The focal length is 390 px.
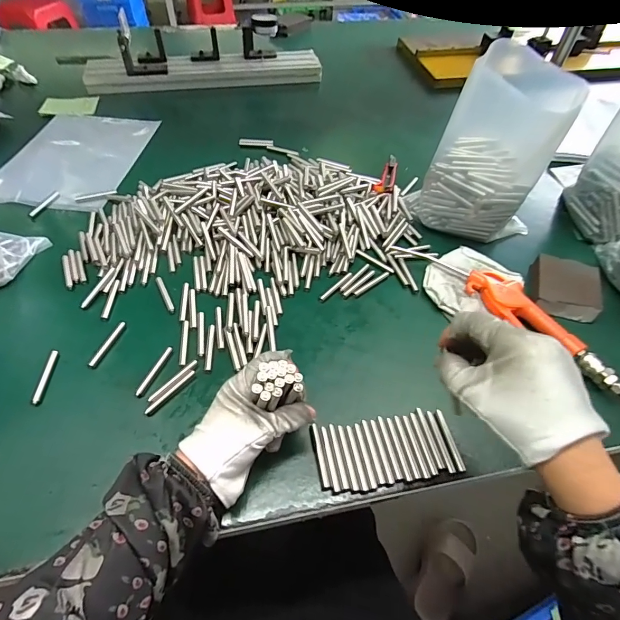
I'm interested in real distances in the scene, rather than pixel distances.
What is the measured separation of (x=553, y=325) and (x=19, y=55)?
1.42 metres

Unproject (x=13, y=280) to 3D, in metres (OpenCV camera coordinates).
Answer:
(-0.368, -0.036, 0.484)

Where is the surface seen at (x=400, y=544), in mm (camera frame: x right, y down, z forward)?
(219, 569, 945)

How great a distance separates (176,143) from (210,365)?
0.77 m

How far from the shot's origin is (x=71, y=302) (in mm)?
461

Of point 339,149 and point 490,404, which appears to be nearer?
point 490,404

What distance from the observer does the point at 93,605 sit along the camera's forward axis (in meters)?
0.24

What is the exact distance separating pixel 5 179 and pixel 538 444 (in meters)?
0.79

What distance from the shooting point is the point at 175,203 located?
0.55 metres

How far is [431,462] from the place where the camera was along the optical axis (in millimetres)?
344

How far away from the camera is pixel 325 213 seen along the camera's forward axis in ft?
1.77

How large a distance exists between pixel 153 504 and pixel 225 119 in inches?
35.89

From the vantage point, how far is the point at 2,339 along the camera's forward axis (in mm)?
428

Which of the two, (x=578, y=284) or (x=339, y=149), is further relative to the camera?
(x=339, y=149)

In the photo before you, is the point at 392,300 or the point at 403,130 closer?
the point at 392,300

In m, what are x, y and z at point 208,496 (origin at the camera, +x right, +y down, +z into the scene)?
(-0.077, 0.140, 0.293)

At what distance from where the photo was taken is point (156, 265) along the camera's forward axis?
497 mm

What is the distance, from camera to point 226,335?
1.404 ft

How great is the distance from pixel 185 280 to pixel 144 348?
102mm

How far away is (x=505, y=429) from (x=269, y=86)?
92.6 centimetres

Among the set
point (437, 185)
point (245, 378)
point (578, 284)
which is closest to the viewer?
point (245, 378)

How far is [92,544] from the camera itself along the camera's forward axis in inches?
9.99

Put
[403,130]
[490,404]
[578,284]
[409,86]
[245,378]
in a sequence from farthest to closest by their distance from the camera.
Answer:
[409,86] > [403,130] > [578,284] > [245,378] > [490,404]
